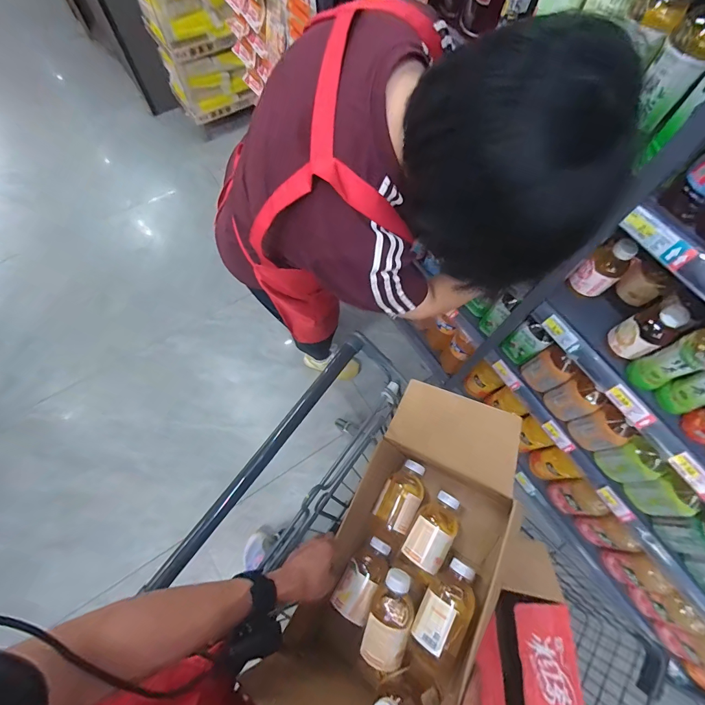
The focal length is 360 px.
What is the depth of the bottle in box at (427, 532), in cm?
66.5
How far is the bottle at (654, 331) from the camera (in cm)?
70.2
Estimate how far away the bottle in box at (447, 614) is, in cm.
60.2
